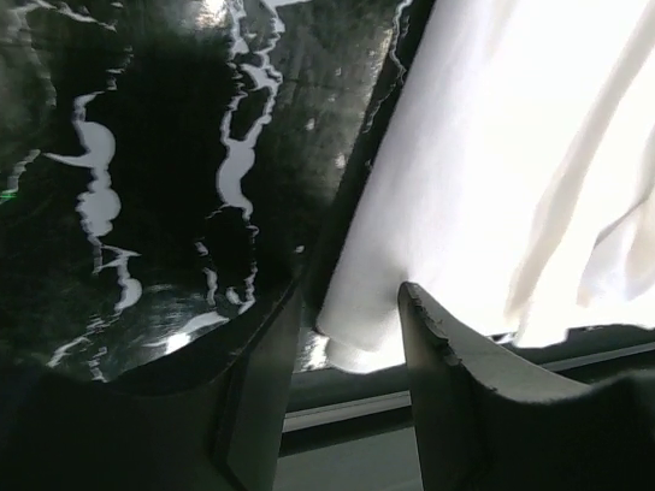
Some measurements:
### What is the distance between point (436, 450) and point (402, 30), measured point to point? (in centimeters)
roughly 10.5 centimeters

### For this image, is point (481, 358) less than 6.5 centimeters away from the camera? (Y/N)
N

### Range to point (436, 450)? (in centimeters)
roughly 9.9 centimeters

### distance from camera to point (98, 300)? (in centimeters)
roughly 12.8 centimeters

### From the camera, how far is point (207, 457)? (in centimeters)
roughly 6.8 centimeters

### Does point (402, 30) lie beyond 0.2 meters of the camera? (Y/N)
N

